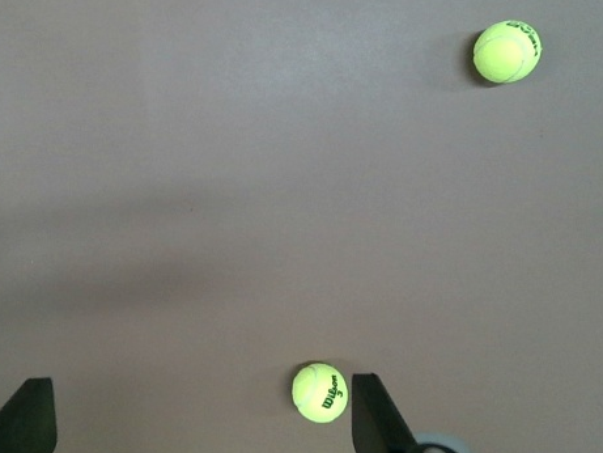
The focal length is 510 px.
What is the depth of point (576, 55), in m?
0.591
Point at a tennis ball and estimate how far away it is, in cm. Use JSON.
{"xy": [509, 49], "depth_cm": 54.0}
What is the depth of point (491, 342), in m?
0.651
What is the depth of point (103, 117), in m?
0.604
